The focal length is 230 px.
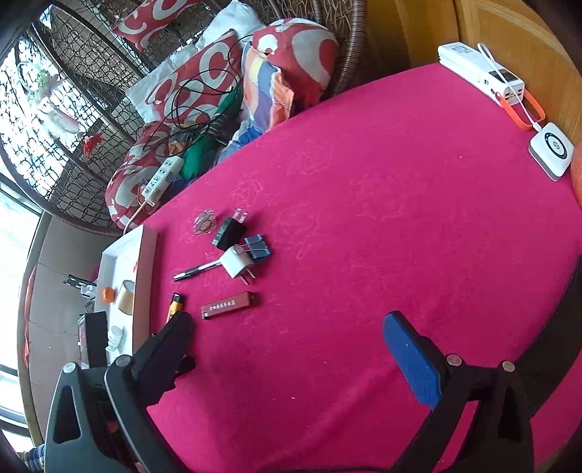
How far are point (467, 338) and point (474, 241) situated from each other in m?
0.090

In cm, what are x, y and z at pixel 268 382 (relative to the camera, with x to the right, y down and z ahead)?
(-2.4, 15.8, 21.0)

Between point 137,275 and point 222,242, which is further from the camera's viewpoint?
point 137,275

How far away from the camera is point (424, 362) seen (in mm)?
64

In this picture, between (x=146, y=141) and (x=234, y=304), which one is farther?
(x=146, y=141)

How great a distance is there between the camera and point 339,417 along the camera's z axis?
16.3cm

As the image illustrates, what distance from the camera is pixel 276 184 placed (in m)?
0.306

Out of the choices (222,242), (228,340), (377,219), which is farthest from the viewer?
(222,242)

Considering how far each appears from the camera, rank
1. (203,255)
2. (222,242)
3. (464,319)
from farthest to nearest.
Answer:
1. (203,255)
2. (222,242)
3. (464,319)

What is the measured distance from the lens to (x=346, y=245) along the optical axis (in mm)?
230

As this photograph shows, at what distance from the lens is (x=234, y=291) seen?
0.275 meters

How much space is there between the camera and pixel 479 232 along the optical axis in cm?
16.4

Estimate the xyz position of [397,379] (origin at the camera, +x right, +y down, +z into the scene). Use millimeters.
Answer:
(96, 127, 157)

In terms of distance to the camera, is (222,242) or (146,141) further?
(146,141)

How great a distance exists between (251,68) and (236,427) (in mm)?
617

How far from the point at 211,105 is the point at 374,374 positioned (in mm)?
775

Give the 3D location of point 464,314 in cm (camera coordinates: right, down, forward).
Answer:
(15.4, 6.7, 14.8)

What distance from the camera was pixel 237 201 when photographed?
33.1 centimetres

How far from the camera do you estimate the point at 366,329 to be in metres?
0.189

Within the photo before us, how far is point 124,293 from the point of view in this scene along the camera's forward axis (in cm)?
32.7

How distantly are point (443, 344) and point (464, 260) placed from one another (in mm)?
79

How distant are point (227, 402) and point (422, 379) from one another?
254mm

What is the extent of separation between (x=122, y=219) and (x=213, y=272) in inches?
15.16
